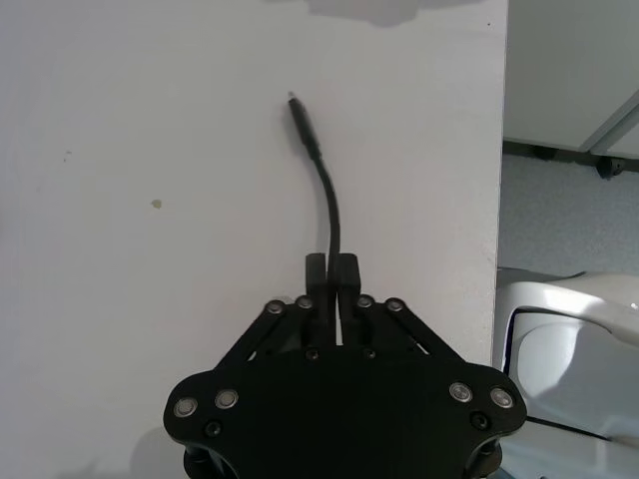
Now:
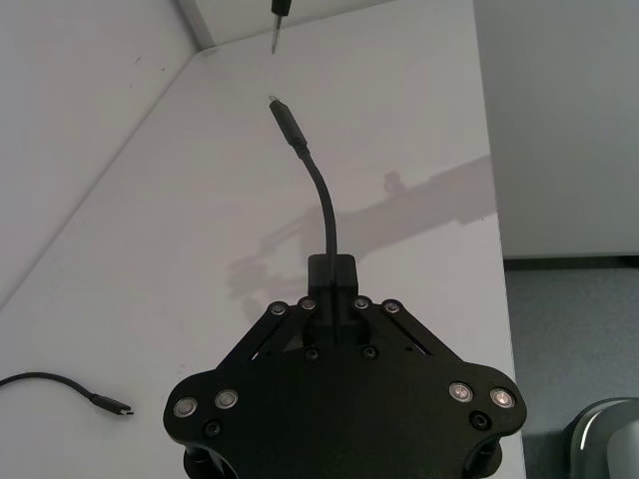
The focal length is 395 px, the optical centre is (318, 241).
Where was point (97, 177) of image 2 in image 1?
out of view
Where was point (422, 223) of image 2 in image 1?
[419, 22]
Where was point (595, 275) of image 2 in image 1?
[514, 165]
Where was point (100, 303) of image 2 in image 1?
out of view
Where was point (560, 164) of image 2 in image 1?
[531, 36]
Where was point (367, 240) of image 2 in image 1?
[348, 31]
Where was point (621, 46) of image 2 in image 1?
out of view
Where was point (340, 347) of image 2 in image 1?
on the gripper
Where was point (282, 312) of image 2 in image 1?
on the gripper
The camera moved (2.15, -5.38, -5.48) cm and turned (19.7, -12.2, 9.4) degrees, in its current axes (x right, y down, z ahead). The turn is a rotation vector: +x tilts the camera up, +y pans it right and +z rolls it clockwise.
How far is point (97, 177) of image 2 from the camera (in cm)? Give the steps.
Match in image 1: out of view, so can't triangulate
Depth ≈ 62.3 cm
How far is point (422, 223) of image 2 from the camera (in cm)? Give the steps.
Match in image 1: (419, 22)
Lens distortion: small
Without the rotation = (419, 22) rotated by (-19.7, 12.2, -9.4) degrees = (471, 149)
Shift in y = 149 - 223 = -74 px
Pixels from centre = 149 - 241 = -92 px
Depth = (focal length · move down - pixels from centre · move ahead) / shift = (395 · (-5.38) - (-92) · (-5.48)) / (-74) = (-2125.1 - 504.16) / (-74) = -2629.26 / (-74) = 35.5 cm
